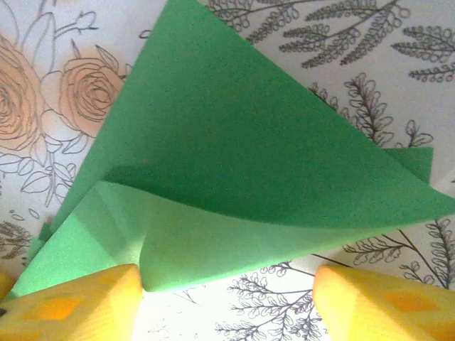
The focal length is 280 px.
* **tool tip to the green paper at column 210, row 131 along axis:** 0.9 centimetres
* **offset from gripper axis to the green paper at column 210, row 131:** 0.7 centimetres to the left; 4.8 centimetres up
